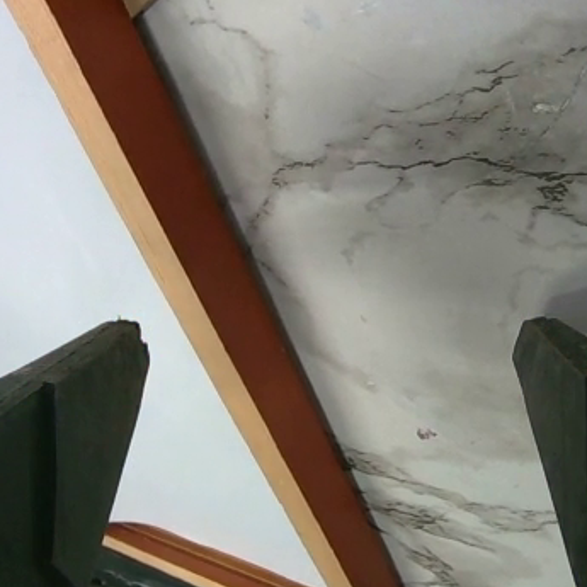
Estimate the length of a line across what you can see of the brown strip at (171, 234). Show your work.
True span ≈ 2.4 cm
Opposite edges: (142, 250), (221, 208)
Span in pixels = √((221 − 142)² + (250 − 208)²) = 89 px
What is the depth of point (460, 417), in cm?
18.9
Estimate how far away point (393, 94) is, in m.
0.141
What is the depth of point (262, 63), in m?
0.153
